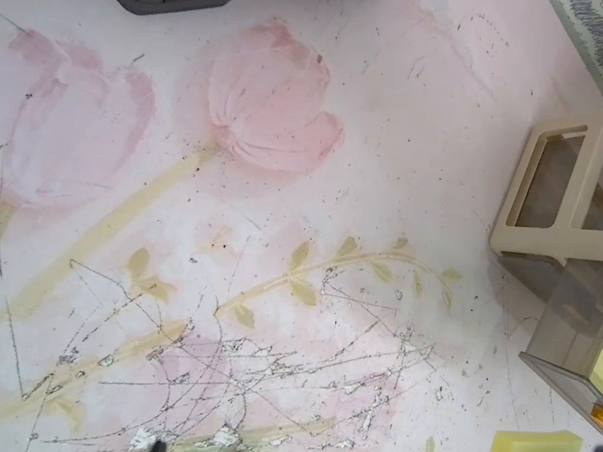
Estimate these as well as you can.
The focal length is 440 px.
Estimate how far point (42, 357) lies from point (422, 319) in the physical scene. Report lengths in cm. Just the number.

29.3

Estimate how far point (496, 17) lies from point (465, 372) in the physical scene. Report lengths in cm. Just the number.

35.9

Estimate how far point (169, 391) lies from point (479, 88) in the physical scene. Report lengths in cm. Just the number.

38.4

Would point (496, 17) be farther from the viewpoint than point (42, 357)? Reply YES or NO.

YES

Pick the nearer of point (284, 206) and point (422, 319).

point (284, 206)

Say the depth of point (465, 372). Report lengths in cm. Just the number.

43.7

